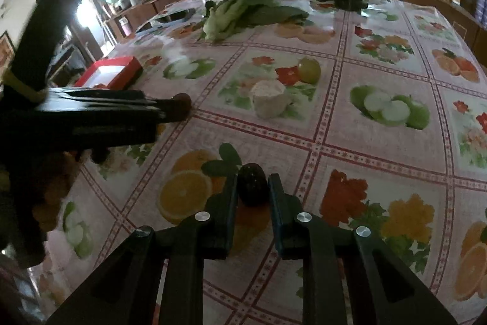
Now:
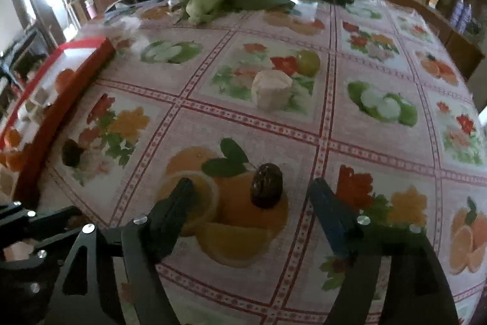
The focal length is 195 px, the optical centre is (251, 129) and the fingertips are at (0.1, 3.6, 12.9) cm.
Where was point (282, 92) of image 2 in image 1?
[275, 99]
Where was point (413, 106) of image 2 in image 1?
[426, 107]
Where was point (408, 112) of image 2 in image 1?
[419, 114]
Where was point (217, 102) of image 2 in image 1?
[221, 111]
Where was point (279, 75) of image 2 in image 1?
[275, 84]
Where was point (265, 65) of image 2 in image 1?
[270, 76]
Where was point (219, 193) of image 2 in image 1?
[211, 190]
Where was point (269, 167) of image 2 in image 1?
[251, 167]
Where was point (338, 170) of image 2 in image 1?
[329, 175]
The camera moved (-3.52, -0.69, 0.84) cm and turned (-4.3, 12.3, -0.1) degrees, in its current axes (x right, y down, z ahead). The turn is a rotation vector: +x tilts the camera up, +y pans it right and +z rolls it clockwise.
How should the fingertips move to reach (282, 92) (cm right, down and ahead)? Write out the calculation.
Match in image 1: (275, 99)
Lens distortion: small
Without the rotation = (275, 99) rotated by (4.3, -12.3, 0.1) degrees = (233, 84)
Disparity in x = 233 - 282 = -49 px
Pixels from centre = 233 - 251 = -18 px
Depth = (focal length · move right - pixels from centre · move ahead) / disparity = (195 · (-3.52) - (-18) · 0.84) / (-49) = (-686.4 - (-15.12)) / (-49) = -671.28 / (-49) = 13.7 cm
Right of the camera = (x - centre x) · depth / focal length = (282 - 251) · 13.7 / 195 = 2.2 cm
Down from the camera = (y - centre y) · depth / focal length = (92 - 129) · 13.7 / 195 = -2.6 cm
Offset = (right, down, depth) - fingertips = (2.2, -2.6, 13.7) - (0.1, 3.6, 12.9) = (2.1, -6.2, 0.8) cm
Between the fingers? no
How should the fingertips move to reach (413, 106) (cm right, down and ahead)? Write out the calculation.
Match in image 1: (426, 107)
Lens distortion: large, but it has little effect on this depth
Without the rotation = (426, 107) rotated by (4.3, -12.3, 0.1) degrees = (363, 97)
Disparity in x = 363 - 413 = -50 px
Pixels from centre = 363 - 251 = 112 px
Depth = (focal length · move right - pixels from centre · move ahead) / disparity = (195 · (-3.52) - 112 · 0.84) / (-50) = (-686.4 - 94.08) / (-50) = -780.48 / (-50) = 15.6 cm
Right of the camera ≈ 17.7 cm
Down from the camera ≈ -2.6 cm
Offset = (right, down, depth) - fingertips = (17.7, -2.6, 15.6) - (0.1, 3.6, 12.9) = (17.6, -6.2, 2.7) cm
Between the fingers? no
